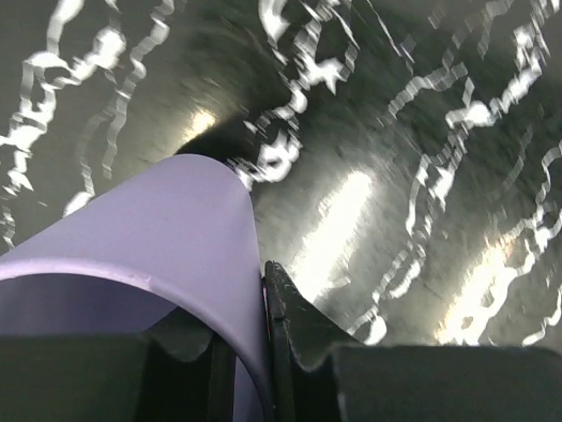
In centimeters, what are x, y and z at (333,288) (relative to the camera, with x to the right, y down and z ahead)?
(3.1, 4.7, 25.3)

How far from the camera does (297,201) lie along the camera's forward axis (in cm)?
23.7

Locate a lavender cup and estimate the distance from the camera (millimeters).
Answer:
[162,231], 97 millimeters

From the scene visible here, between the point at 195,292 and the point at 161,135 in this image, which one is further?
the point at 161,135

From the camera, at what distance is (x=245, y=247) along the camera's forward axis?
5.16 inches

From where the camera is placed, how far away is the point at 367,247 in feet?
0.800

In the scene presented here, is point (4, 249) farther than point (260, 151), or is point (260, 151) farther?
point (4, 249)

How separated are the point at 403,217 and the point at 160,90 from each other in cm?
15.0

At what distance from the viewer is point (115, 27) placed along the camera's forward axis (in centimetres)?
21.0

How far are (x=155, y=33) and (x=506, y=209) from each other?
21.0 centimetres

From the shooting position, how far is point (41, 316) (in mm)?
119

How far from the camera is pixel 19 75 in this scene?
0.219 m

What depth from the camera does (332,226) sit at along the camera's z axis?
241mm

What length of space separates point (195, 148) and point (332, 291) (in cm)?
11.7

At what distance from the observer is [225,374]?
0.080 m

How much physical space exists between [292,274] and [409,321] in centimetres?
7.8

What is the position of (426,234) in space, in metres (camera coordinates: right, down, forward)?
(0.082, 0.013, 0.240)

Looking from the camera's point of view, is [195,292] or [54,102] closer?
[195,292]
